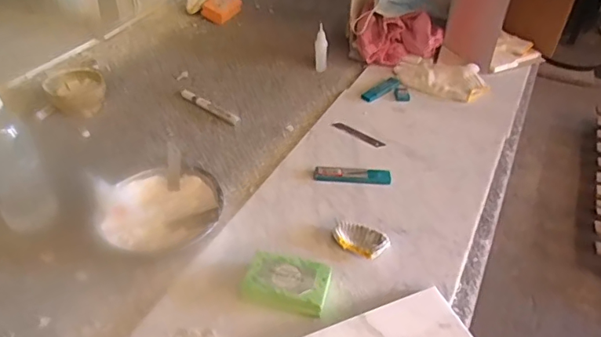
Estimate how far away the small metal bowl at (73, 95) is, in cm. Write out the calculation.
Edge pixels: (42, 87), (106, 87)
True span ≈ 11.1 cm
Apparent span = 106 − 42 = 64 px
Focal length ≈ 500 px
Depth = focal length × true span / apparent span = 500 × 11.1 / 64 = 86.7 cm
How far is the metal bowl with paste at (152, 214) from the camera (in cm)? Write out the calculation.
Edge pixels: (99, 209), (222, 209)
True span ≈ 16.1 cm
Apparent span = 222 − 99 = 123 px
Depth = focal length × true span / apparent span = 500 × 16.1 / 123 = 65.4 cm
